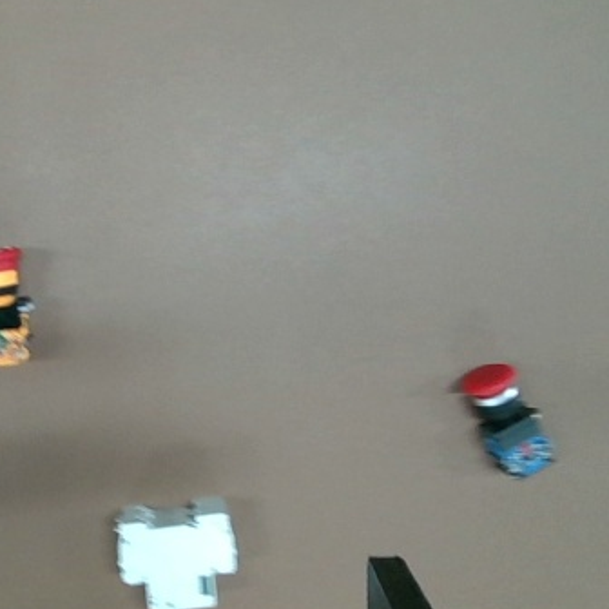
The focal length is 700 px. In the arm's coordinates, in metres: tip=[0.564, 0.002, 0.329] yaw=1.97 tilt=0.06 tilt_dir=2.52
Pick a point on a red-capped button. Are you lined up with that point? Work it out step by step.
Red-capped button: at (486, 381)
Spot straight below the gripper: (163, 361)
Offset right in the picture ≈ 0.227 m
Offset up in the picture ≈ -0.018 m
Picture right, in the arm's axes = (cos(yaw), sin(yaw)) = (cos(1.97), sin(1.97)) = (-0.389, 0.921)
Picture up, in the arm's axes = (-sin(yaw), cos(yaw)) = (-0.921, -0.389)
Move = offset right × picture right + offset up × picture up = 0.227 × (-0.389, 0.921) + (-0.018) × (-0.921, -0.389) = (-0.072, 0.216) m
Goal = tip + move = (0.564, 0.002) + (-0.072, 0.216) = (0.492, 0.218) m
Length of the move = √((-0.072)² + 0.216²) = 0.228 m
Lined up (within 0.02 m)? 0.228 ≥ 0.02, so no
